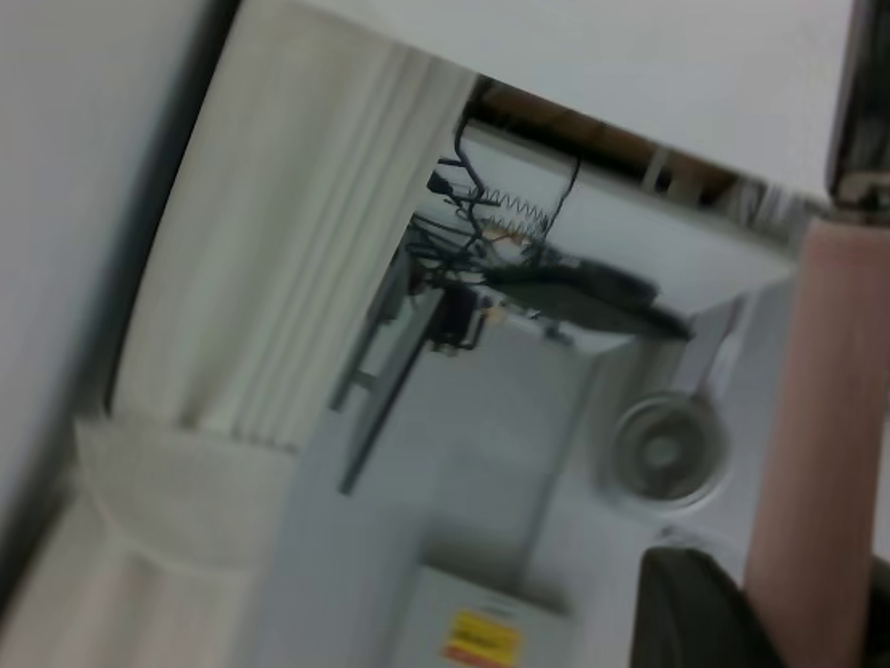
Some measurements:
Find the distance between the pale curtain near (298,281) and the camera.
approximately 0.79 m

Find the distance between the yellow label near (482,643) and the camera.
approximately 2.67 m

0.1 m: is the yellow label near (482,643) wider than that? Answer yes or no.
yes

